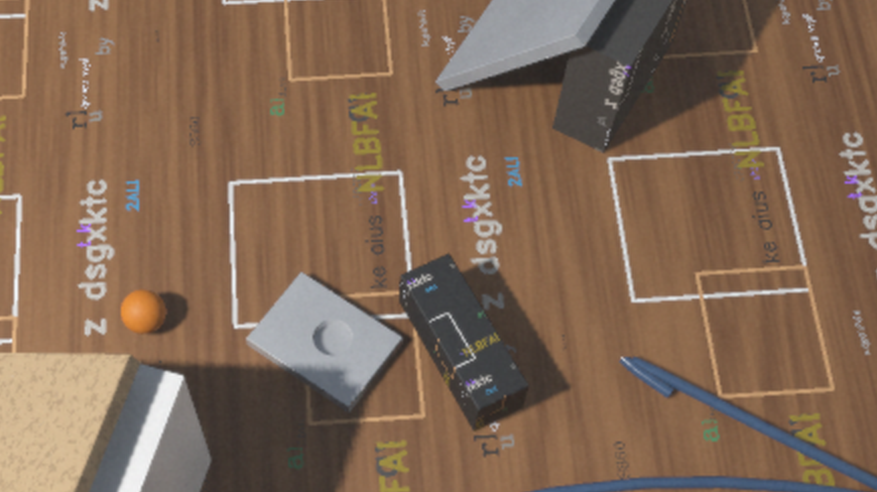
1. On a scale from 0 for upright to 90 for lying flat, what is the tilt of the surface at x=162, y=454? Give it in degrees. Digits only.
2
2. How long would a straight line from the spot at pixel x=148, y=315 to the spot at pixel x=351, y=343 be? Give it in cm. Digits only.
11
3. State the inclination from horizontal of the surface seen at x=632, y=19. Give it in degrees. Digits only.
0
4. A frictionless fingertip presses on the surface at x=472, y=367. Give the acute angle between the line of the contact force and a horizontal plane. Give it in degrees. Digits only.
90
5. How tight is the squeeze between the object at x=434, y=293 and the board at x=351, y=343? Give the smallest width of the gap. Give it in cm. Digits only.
1
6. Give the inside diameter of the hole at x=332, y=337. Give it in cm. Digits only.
2
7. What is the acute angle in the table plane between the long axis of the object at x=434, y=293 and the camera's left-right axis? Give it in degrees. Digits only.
62
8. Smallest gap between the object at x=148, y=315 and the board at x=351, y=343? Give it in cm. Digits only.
5
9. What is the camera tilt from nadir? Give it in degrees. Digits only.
28
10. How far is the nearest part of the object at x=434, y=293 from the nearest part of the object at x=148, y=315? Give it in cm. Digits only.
13
